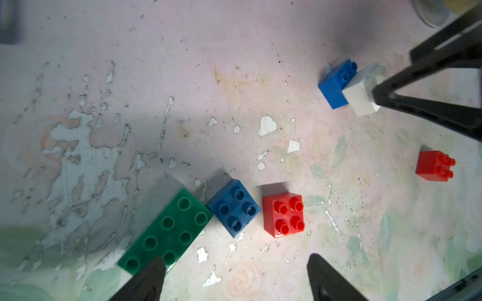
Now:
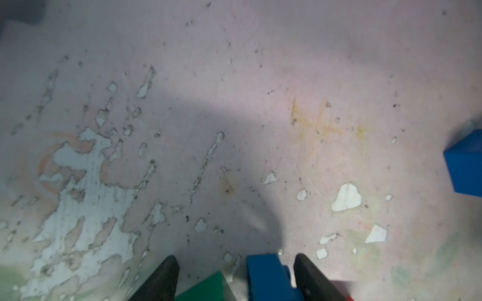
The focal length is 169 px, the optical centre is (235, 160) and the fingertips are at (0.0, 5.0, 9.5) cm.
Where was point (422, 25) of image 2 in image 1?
[280, 11]
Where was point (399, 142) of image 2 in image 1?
[289, 84]
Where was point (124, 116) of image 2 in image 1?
[99, 97]
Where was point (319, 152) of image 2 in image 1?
[240, 98]
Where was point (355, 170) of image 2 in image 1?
[267, 106]
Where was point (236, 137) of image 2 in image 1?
[182, 98]
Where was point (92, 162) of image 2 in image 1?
[81, 133]
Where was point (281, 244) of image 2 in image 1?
[232, 166]
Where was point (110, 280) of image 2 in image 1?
[113, 218]
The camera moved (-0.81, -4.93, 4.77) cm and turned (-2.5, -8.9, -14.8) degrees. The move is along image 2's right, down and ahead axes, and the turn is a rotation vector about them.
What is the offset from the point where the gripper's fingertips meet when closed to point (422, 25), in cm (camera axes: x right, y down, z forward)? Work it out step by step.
In image 1: (280, 11)
Lens distortion: small
With the camera's turn undone = (280, 11) rotated by (2.5, 8.9, 14.8) degrees = (355, 7)
Disparity in x = 355 − 422 = -67 px
Pixels from centre = 355 − 235 = 120 px
Depth = (focal length × move right − pixels from centre × move ahead) ÷ disparity = (169 × (-0.81) − 120 × 4.77) ÷ (-67) = (-136.89 − 572.4) ÷ (-67) = -709.29 ÷ (-67) = 10.6 cm
Right of the camera ≈ 11.7 cm
Down from the camera ≈ -8.0 cm
Offset = (right, down, depth) − fingertips = (11.7, -8.0, 10.6) − (0.0, 5.0, 9.5) = (11.7, -13.0, 1.1) cm
Between the fingers? no
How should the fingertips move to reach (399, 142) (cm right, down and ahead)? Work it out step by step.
In image 1: (289, 84)
Lens distortion: small
With the camera's turn undone = (289, 84) rotated by (2.5, 8.9, 14.8) degrees = (342, 90)
Disparity in x = 342 − 399 = -57 px
Pixels from centre = 342 − 235 = 107 px
Depth = (focal length × move right − pixels from centre × move ahead) ÷ disparity = (169 × (-0.81) − 107 × 4.77) ÷ (-57) = (-136.89 − 510.39) ÷ (-57) = -647.28 ÷ (-57) = 11.4 cm
Right of the camera = (x − centre x) × depth ÷ focal length = (399 − 235) × 11.4 ÷ 169 = 11.1 cm
Down from the camera = (y − centre y) × depth ÷ focal length = (142 − 160) × 11.4 ÷ 169 = -1.2 cm
Offset = (right, down, depth) − fingertips = (11.1, -1.2, 11.4) − (0.0, 5.0, 9.5) = (11.1, -6.2, 1.9) cm
Between the fingers? no
